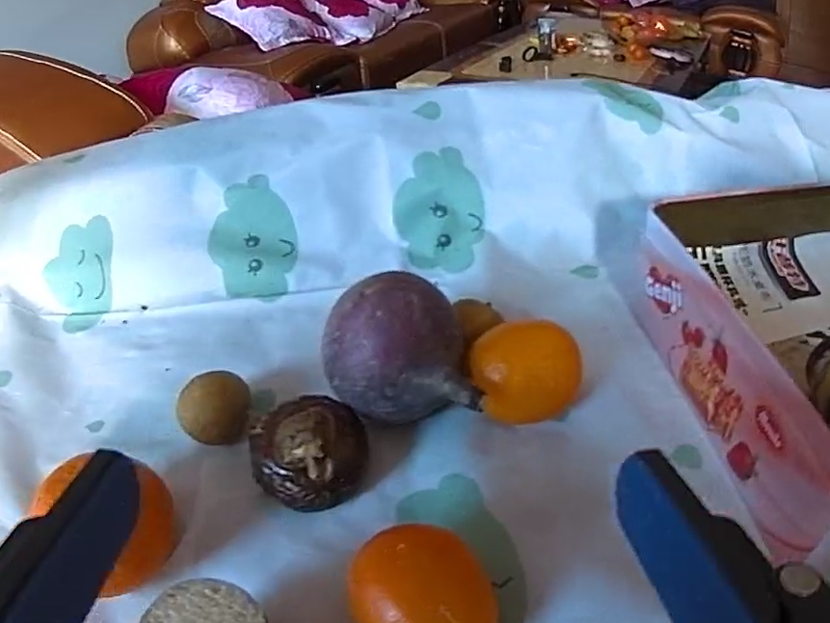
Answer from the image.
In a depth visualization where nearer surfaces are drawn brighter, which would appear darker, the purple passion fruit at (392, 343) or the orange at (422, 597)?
The purple passion fruit
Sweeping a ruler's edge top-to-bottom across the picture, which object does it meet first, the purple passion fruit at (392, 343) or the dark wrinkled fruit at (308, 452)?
The purple passion fruit
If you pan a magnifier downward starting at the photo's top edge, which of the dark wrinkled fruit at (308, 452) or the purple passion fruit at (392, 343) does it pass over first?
The purple passion fruit
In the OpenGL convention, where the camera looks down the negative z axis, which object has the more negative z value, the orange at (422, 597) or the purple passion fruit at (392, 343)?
The purple passion fruit
